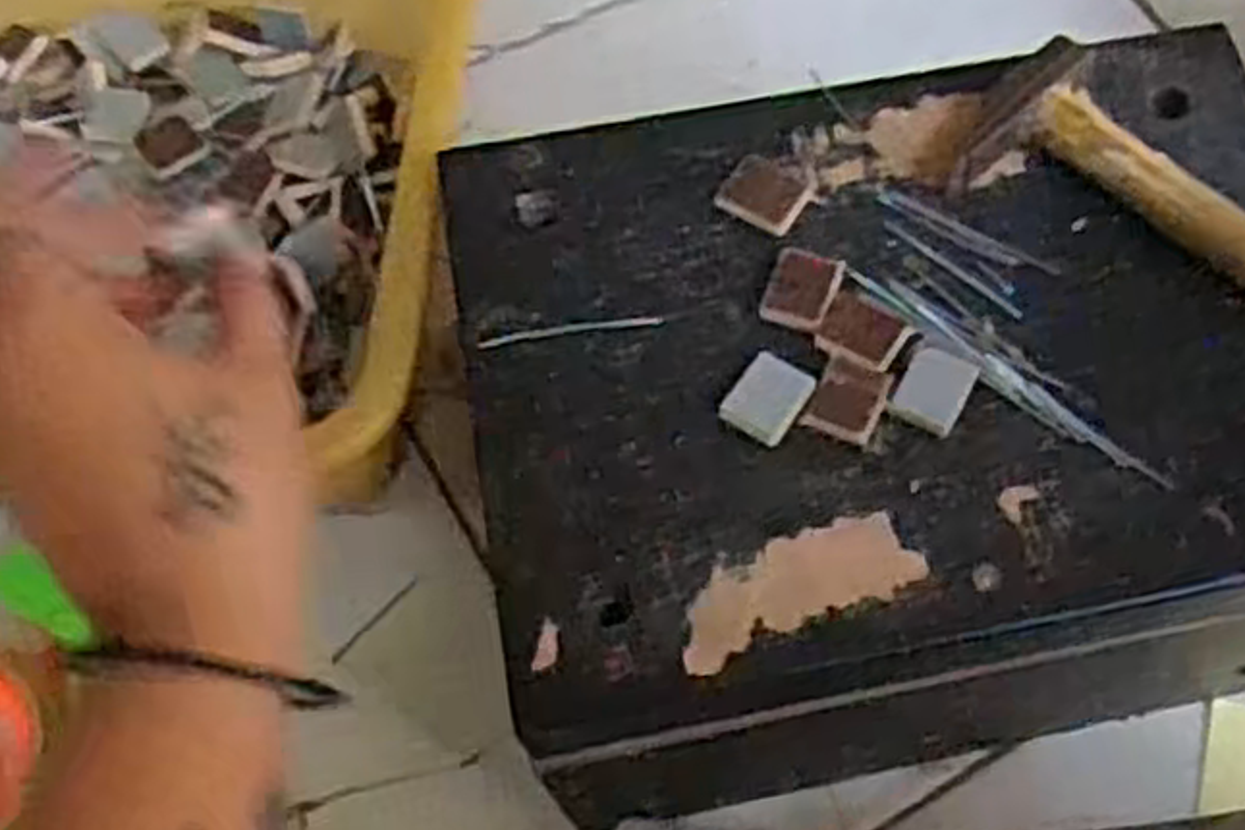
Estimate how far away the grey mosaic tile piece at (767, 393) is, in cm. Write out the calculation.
Endpoints: (789, 362), (745, 436)
Physical size ≈ 2.6 cm
Size in pixels = √((789 − 745)² + (436 − 362)²) = 86 px
Focal length ≈ 1360 px
Depth = focal length × physical size ÷ size in pixels = 1360 × 2.6 ÷ 86 = 41.1 cm
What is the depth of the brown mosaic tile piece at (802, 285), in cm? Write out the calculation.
Endpoints: (814, 253), (788, 328)
Physical size ≈ 2.5 cm
Size in pixels = √((814 − 788)² + (328 − 253)²) = 79 px
Depth = focal length × physical size ÷ size in pixels = 1360 × 2.5 ÷ 79 = 43.0 cm
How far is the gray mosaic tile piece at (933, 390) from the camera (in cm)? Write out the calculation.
Endpoints: (952, 353), (914, 427)
Physical size ≈ 2.5 cm
Size in pixels = √((952 − 914)² + (427 − 353)²) = 83 px
Depth = focal length × physical size ÷ size in pixels = 1360 × 2.5 ÷ 83 = 41.0 cm
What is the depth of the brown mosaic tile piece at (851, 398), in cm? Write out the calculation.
Endpoints: (812, 392), (883, 415)
Physical size ≈ 2.3 cm
Size in pixels = √((883 − 812)² + (415 − 392)²) = 75 px
Depth = focal length × physical size ÷ size in pixels = 1360 × 2.3 ÷ 75 = 41.7 cm
